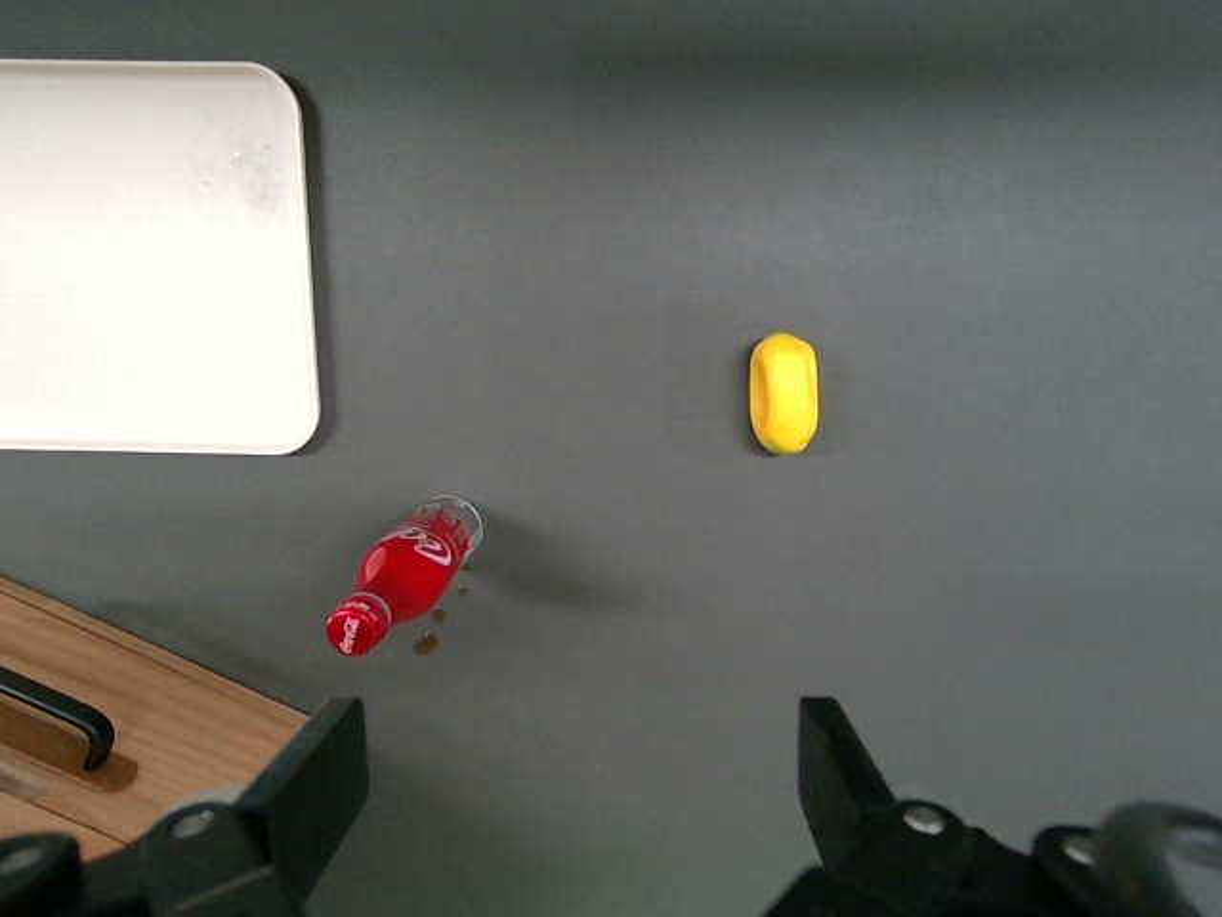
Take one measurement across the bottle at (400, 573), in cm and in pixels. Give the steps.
Actual span ~ 5.1 cm
Opposite edges: (373, 546), (433, 606)
Span in the image = sqrt((433 - 373)**2 + (606 - 546)**2) = 85 px
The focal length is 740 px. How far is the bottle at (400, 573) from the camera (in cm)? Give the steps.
Depth = focal length * actual span / span in the image = 740 * 5.1 / 85 = 44.4 cm
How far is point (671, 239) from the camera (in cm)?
51.1
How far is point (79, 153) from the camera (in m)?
0.508
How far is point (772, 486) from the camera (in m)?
0.543
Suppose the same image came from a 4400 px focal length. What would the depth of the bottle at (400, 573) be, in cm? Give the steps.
Depth = focal length * actual span / span in the image = 4400 * 5.1 / 85 = 264.0 cm
